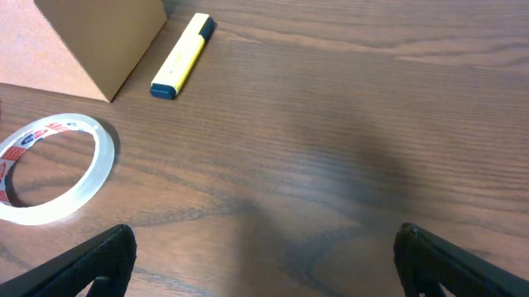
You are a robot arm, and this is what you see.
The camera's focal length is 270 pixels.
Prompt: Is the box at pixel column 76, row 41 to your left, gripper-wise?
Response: Yep

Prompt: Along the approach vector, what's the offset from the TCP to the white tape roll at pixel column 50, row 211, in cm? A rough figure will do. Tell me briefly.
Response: 8 centimeters along the approach axis.

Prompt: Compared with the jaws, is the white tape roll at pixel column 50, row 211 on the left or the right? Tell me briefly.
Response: The white tape roll at pixel column 50, row 211? left.

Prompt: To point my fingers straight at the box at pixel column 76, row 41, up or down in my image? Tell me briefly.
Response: Up, toward the box at pixel column 76, row 41.

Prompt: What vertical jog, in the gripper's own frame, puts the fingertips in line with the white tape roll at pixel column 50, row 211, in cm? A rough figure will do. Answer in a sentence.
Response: Move the gripper 5 centimeters down.

